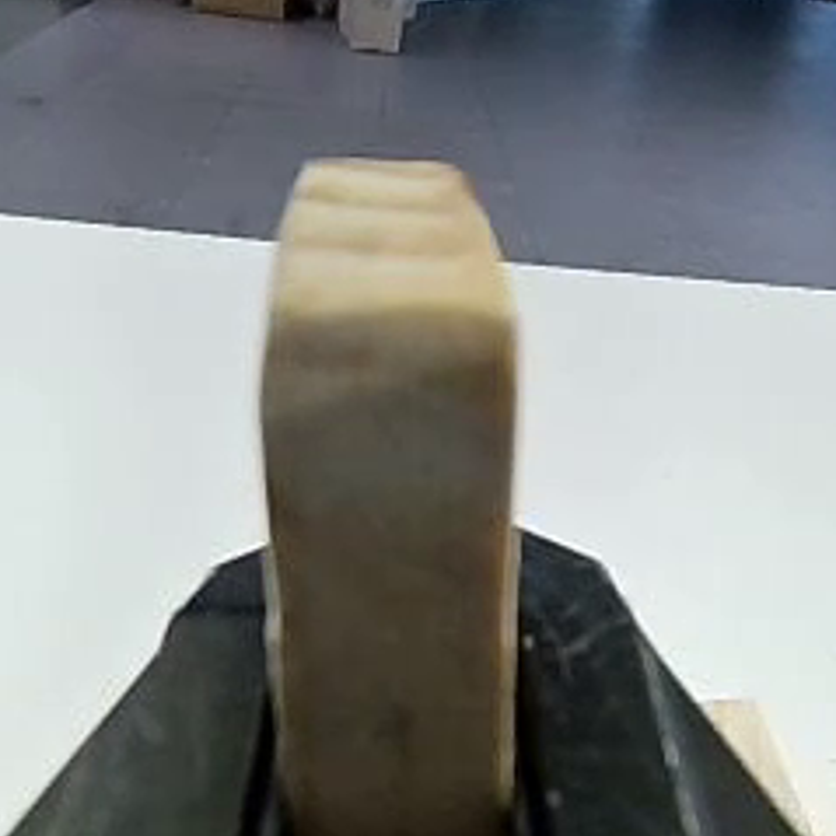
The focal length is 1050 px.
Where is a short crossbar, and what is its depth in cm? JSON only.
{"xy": [390, 452], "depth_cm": 5.8}
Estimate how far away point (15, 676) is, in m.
0.253
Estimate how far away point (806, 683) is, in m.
0.270
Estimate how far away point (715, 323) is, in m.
0.456
